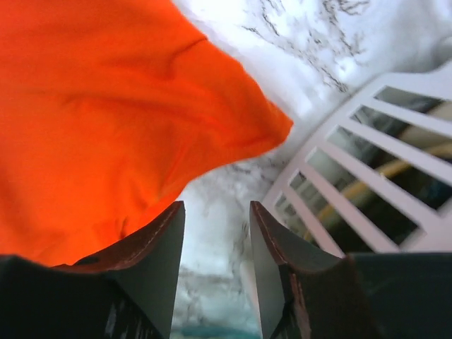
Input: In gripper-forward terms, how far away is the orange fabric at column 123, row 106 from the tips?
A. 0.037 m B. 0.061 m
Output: B.
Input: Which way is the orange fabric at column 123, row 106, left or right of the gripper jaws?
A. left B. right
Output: A.
